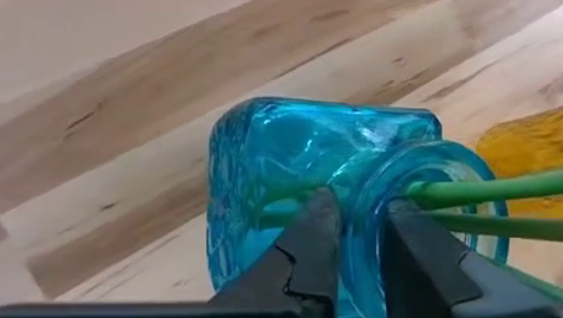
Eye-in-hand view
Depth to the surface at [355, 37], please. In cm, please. Approximately 26.5cm.
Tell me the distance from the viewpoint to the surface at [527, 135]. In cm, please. That's 25.5cm.
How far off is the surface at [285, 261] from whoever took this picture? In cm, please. Depth: 7.1cm.
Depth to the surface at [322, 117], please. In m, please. That's 0.133m.
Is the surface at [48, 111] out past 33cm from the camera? No
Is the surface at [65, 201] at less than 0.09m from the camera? No
